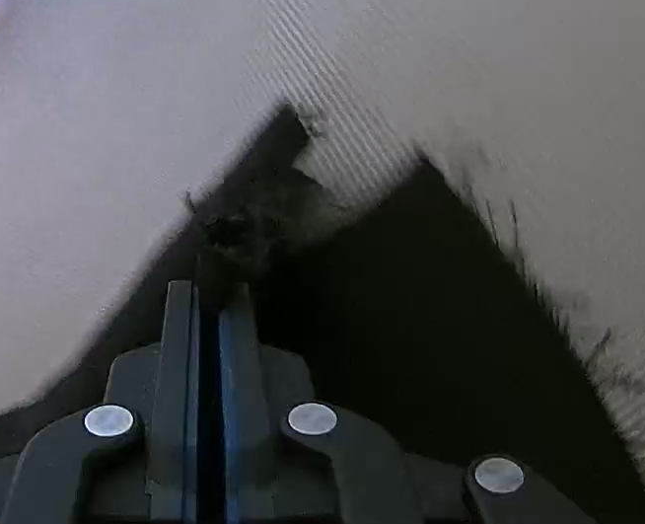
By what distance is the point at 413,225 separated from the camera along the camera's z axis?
200 mm

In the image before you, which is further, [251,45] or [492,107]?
[251,45]

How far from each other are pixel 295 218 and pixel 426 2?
99 millimetres

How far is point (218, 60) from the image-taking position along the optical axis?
0.27m

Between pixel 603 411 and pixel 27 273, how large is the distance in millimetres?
267

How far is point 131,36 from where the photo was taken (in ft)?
1.01

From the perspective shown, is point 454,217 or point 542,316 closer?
point 542,316

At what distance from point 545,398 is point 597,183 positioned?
0.215ft

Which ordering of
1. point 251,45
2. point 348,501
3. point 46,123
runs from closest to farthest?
point 348,501, point 251,45, point 46,123

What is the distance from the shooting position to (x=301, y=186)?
0.738 ft

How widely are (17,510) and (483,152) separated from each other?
0.567 feet

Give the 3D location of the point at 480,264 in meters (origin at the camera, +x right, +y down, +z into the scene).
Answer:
(0.049, 0.002, 0.186)

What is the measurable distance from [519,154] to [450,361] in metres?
0.07

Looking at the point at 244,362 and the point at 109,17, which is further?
the point at 109,17

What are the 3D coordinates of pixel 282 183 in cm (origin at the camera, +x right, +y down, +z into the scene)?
(-1.5, -2.9, 22.6)

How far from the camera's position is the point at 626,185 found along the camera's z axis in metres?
0.17

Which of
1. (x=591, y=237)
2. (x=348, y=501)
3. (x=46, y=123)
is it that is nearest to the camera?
(x=348, y=501)

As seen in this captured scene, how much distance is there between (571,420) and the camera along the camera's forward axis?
15.9cm

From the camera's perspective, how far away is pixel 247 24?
10.52 inches

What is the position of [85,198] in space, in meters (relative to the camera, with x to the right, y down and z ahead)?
(-0.117, -0.029, 0.284)

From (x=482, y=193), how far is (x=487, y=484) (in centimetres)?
12.9

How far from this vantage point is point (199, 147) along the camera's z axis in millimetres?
257

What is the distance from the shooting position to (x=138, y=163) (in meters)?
0.27
